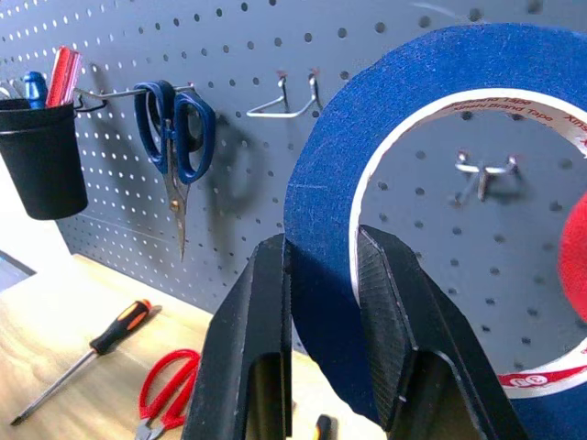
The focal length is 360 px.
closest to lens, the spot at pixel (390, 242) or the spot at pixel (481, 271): The spot at pixel (390, 242).
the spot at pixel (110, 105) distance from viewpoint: 16 inches.
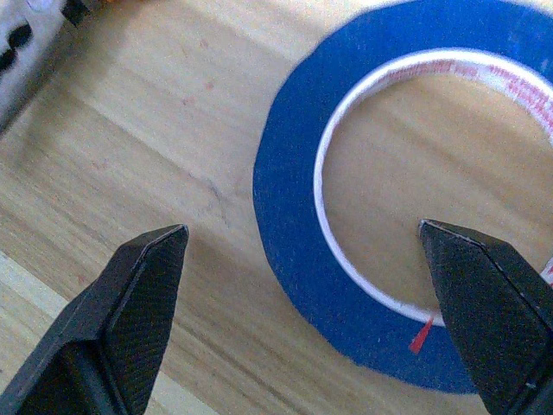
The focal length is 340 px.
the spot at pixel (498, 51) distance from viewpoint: 4 inches.
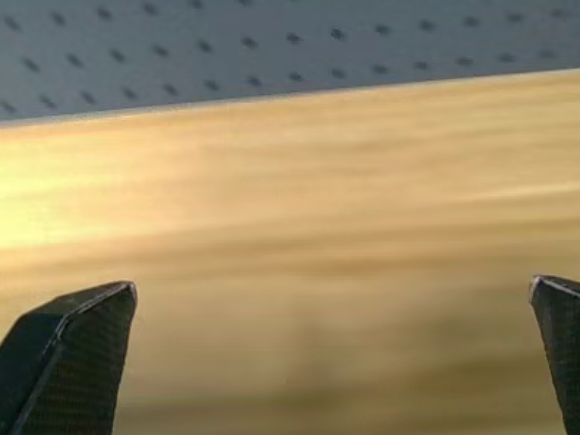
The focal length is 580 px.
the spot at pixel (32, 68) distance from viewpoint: 12 inches.
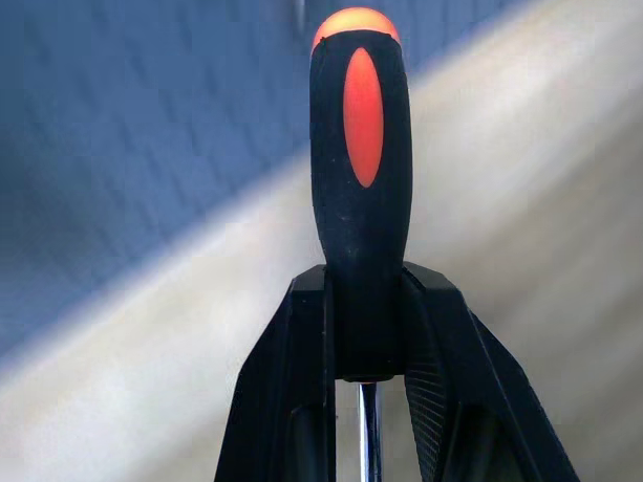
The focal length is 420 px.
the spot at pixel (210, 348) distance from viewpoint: 9 inches.
